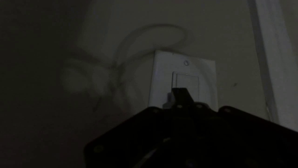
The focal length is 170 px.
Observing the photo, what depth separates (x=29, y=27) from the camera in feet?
0.666

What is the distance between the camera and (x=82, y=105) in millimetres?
179

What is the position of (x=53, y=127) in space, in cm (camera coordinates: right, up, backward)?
(-9.4, -4.2, -16.7)

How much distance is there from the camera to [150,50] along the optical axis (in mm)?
218

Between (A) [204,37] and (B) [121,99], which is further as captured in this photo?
(A) [204,37]

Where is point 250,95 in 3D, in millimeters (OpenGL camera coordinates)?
(128, -14, -217)

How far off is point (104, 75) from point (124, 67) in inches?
0.99

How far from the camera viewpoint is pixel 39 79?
182 mm

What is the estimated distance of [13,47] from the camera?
191mm

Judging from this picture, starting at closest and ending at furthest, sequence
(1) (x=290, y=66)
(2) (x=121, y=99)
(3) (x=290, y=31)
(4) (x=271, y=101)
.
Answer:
(2) (x=121, y=99) < (4) (x=271, y=101) < (1) (x=290, y=66) < (3) (x=290, y=31)

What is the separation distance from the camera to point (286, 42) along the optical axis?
0.265 meters

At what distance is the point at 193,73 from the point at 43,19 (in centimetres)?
19.7

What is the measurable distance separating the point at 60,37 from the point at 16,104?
88 mm

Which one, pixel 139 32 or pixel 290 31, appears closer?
pixel 139 32

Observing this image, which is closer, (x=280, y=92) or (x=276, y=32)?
(x=280, y=92)

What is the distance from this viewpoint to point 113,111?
0.181 m

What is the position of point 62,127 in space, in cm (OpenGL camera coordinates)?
(-8.5, -4.3, -16.8)

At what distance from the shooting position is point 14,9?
208 millimetres

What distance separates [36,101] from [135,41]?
0.425 feet

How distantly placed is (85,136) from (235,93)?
18.2 centimetres

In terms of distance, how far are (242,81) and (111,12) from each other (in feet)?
0.642

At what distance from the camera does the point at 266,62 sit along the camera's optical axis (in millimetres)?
238

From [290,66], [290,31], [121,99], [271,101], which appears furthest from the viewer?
[290,31]
